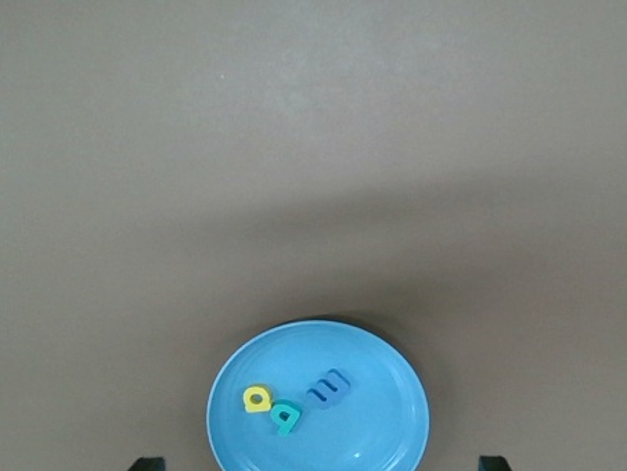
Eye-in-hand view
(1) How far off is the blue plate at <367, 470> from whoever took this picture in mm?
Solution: 490 millimetres
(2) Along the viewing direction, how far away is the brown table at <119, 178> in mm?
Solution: 463 millimetres
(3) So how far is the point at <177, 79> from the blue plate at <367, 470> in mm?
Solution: 381 millimetres
